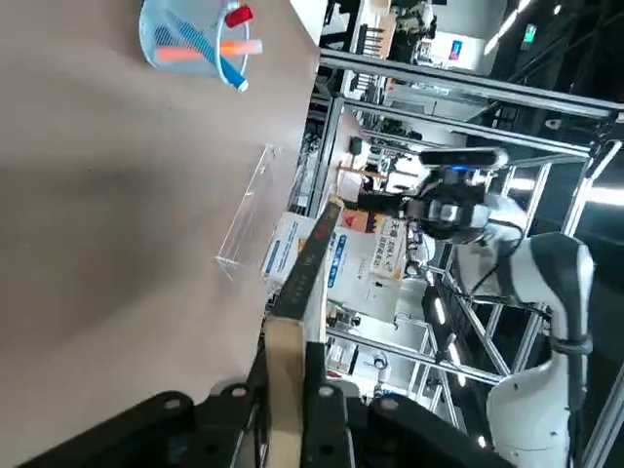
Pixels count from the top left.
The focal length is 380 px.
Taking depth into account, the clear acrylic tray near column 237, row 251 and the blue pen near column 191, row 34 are 560 mm apart.
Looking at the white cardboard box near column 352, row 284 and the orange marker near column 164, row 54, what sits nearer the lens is the orange marker.
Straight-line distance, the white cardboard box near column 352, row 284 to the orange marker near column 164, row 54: 599 mm.
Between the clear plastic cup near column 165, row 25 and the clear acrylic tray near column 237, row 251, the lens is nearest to the clear plastic cup.
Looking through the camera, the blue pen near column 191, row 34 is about 433 mm away.
